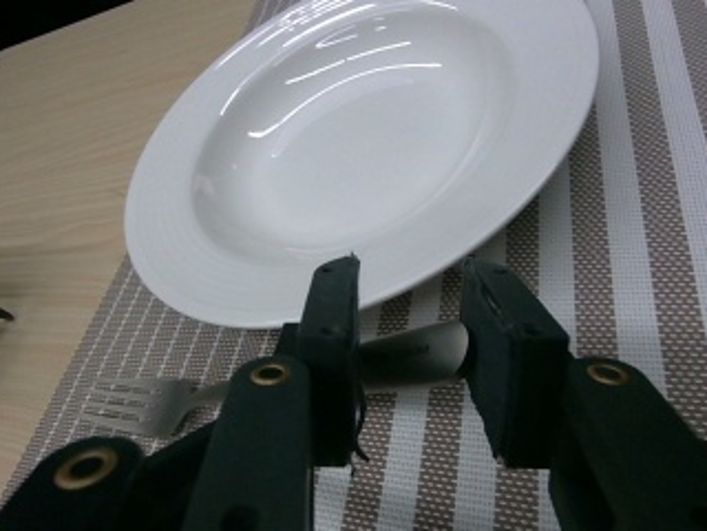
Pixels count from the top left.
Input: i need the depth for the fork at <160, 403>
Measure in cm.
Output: 20 centimeters
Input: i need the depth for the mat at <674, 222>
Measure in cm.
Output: 15 centimeters
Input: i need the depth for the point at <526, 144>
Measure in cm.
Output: 16 centimeters
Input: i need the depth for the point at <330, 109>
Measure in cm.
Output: 26 centimeters
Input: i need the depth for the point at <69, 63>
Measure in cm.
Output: 51 centimeters
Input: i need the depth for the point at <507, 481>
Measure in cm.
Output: 13 centimeters
